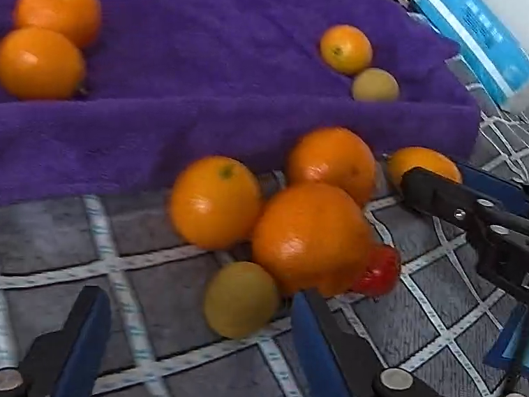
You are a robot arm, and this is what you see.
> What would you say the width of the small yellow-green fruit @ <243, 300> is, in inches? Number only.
1.0
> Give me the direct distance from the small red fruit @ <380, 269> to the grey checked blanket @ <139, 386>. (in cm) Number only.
10.1
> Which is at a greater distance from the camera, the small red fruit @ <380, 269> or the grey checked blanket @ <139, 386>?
small red fruit
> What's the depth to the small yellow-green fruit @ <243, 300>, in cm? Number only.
13.1
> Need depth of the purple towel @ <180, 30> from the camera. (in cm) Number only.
23.4
